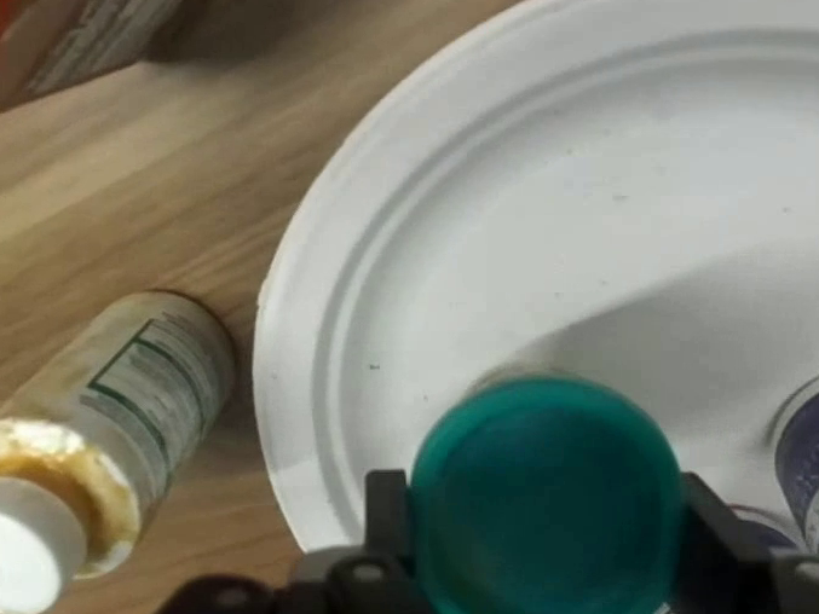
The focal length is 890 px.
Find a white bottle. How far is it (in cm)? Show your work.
Position in the image: (71, 457)
Endpoints: (21, 388), (148, 523)
Size in pixels = √((148 − 21)² + (523 − 388)²) = 185 px
Real size ≈ 4.0 cm
Distance = focal length × real size ÷ size in pixels = 890 × 4.0 ÷ 185 = 19.2 cm
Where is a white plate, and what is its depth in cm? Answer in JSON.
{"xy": [738, 177], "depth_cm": 20.3}
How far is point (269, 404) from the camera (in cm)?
23.2
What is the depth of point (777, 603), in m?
0.118
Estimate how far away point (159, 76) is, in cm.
21.6
